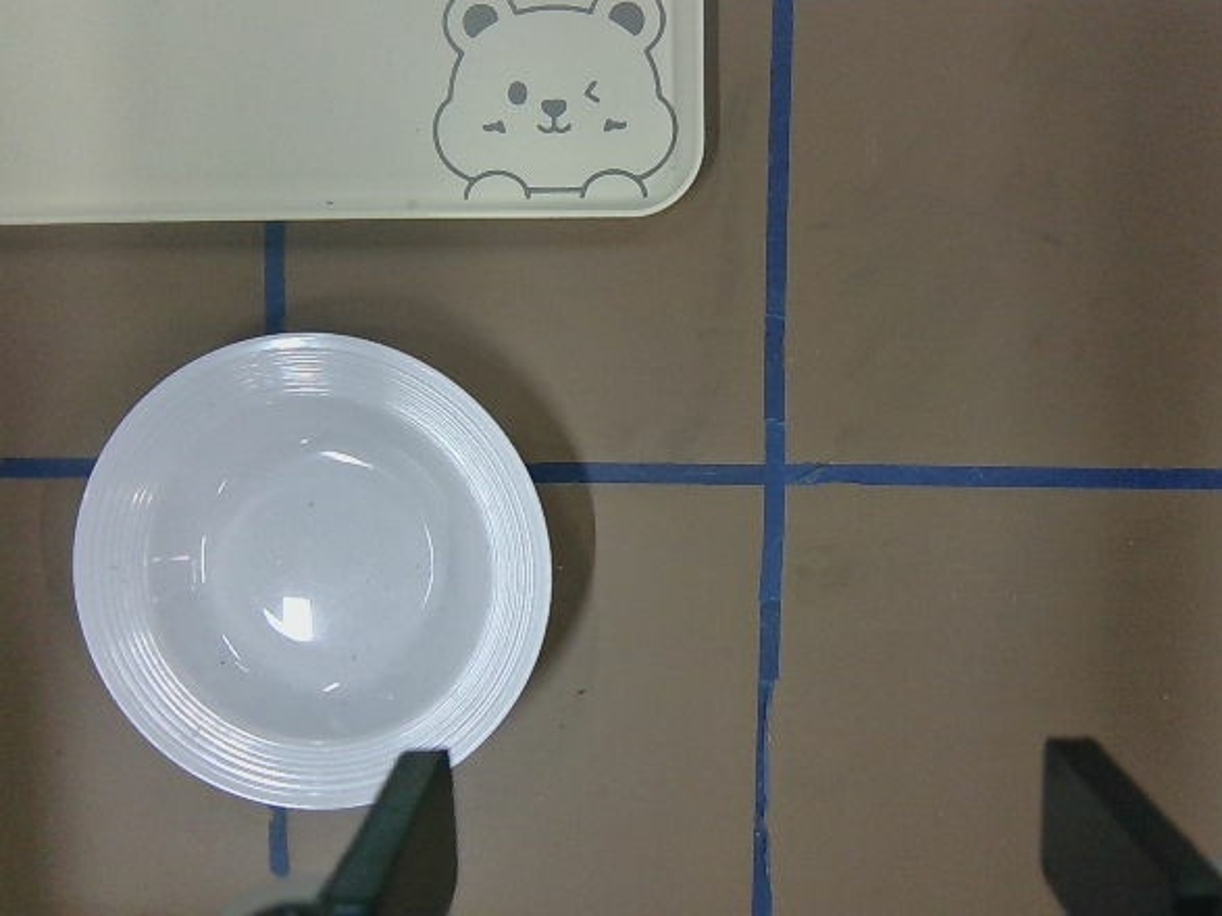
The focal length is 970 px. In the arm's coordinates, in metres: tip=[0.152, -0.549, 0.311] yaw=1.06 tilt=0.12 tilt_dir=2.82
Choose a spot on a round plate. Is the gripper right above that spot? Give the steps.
Round plate: at (313, 550)
Where the gripper would land: (712, 536)
Gap right in the image ≈ -0.195 m
Gap up in the image ≈ -0.002 m
Image right, in the arm's axes = (cos(yaw), sin(yaw)) = (cos(1.06), sin(1.06)) = (0.489, 0.872)
Image up, in the arm's axes = (-sin(yaw), cos(yaw)) = (-0.872, 0.489)
Move = gap right · image right + gap up · image up = -0.195 · (0.489, 0.872) + (-0.002) · (-0.872, 0.489) = (-0.094, -0.171) m
Goal = tip + move = (0.152, -0.549) + (-0.094, -0.171) = (0.058, -0.720) m
Length of the move = √((-0.094)² + (-0.171)²) = 0.195 m
Lined up (within 0.02 m)? 0.195 ≥ 0.02, so no
